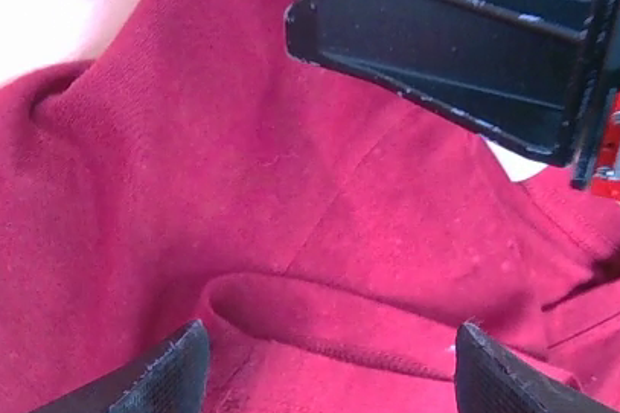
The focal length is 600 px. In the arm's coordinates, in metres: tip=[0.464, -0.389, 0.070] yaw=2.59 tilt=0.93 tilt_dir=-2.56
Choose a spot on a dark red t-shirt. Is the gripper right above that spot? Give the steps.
Dark red t-shirt: at (195, 174)
Where the gripper would land: (268, 324)
Gap right in the image: about -0.022 m
Gap up in the image: about 0.044 m
Image right, in the arm's axes = (cos(yaw), sin(yaw)) = (cos(2.59), sin(2.59)) = (-0.852, 0.524)
Image up, in the arm's axes = (-sin(yaw), cos(yaw)) = (-0.524, -0.852)
Move = gap right * image right + gap up * image up = -0.022 * (-0.852, 0.524) + 0.044 * (-0.524, -0.852) = (-0.004, -0.049) m
Goal = tip + move = (0.464, -0.389) + (-0.004, -0.049) = (0.460, -0.438) m
Length of the move = sqrt((-0.004)^2 + (-0.049)^2) = 0.049 m
Lined up (within 0.02 m)? 0.049 >= 0.02, so no
